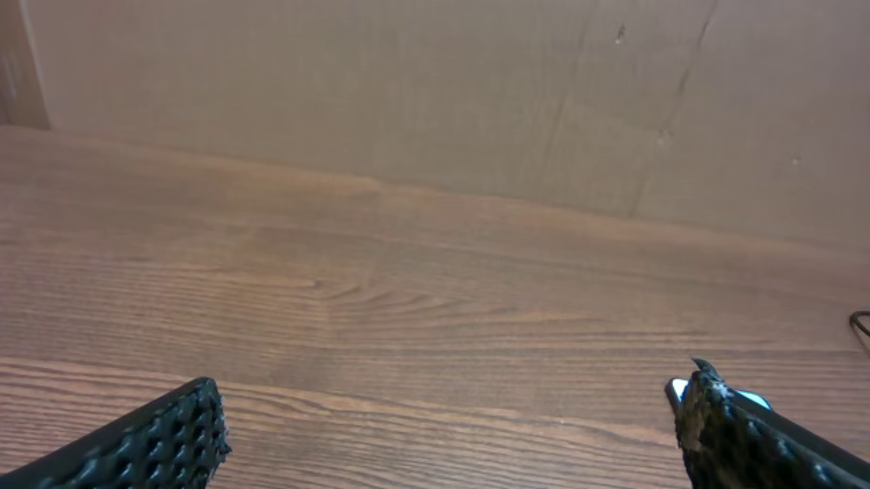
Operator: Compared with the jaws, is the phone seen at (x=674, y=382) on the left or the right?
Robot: Hmm, right.
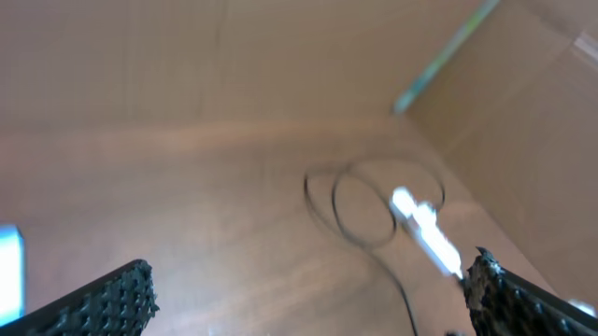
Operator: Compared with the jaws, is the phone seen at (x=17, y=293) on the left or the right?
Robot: Hmm, left.
